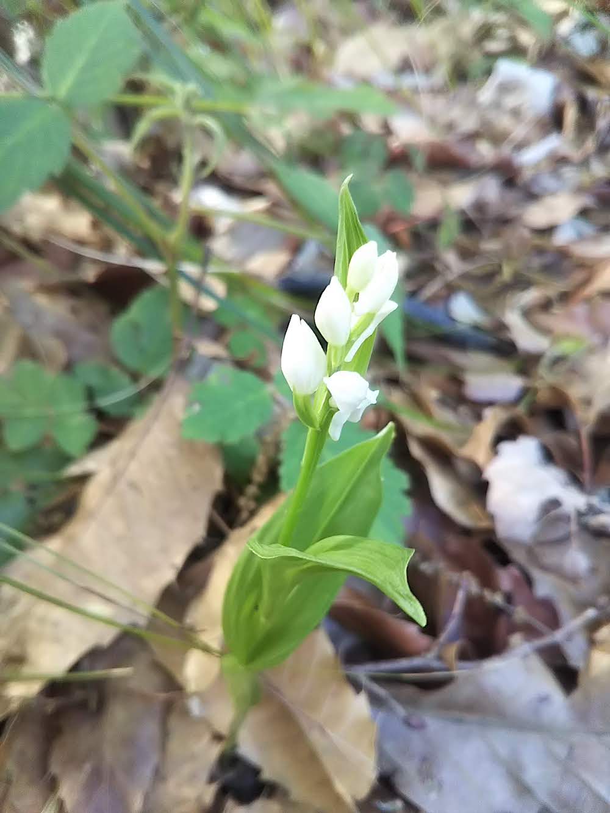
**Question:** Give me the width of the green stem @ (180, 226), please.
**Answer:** 0.2 centimeters.

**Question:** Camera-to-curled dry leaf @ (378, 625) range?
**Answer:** 13.8 centimeters.

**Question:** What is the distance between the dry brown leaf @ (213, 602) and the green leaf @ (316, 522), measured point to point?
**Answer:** 3.2 centimeters.

